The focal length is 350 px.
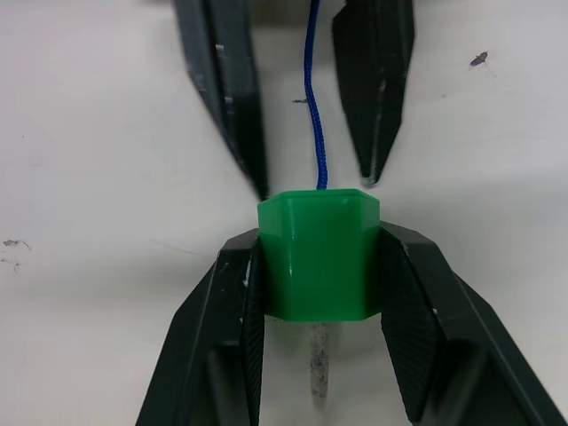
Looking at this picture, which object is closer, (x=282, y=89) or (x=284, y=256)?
(x=284, y=256)

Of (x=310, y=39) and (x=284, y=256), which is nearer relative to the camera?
(x=284, y=256)

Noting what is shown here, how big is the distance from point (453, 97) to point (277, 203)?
0.073m

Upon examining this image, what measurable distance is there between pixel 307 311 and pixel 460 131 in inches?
2.99

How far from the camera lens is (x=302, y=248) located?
7.7cm

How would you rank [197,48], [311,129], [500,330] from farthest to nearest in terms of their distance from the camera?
[311,129] → [197,48] → [500,330]

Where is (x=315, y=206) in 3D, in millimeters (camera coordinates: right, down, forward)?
(7, -1, 77)

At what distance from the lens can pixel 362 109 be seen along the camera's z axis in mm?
98

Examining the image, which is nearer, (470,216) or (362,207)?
(362,207)

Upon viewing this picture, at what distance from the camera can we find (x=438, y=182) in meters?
0.106

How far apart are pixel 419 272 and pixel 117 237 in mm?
82

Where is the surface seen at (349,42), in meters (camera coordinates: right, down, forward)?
(0.019, -0.049, 0.101)

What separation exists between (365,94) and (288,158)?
0.028m

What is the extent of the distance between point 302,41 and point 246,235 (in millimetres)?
67

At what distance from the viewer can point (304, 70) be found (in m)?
0.111

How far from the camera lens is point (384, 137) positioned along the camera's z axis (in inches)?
3.79

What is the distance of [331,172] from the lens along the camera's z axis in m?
0.105

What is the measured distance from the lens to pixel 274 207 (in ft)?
0.269

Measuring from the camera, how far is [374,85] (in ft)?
0.303

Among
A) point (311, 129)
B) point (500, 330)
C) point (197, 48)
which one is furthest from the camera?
point (311, 129)

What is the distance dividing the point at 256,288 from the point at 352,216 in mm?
26

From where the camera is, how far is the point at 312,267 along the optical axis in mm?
77

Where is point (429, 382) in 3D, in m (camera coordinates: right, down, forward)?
(0.027, 0.032, 0.063)
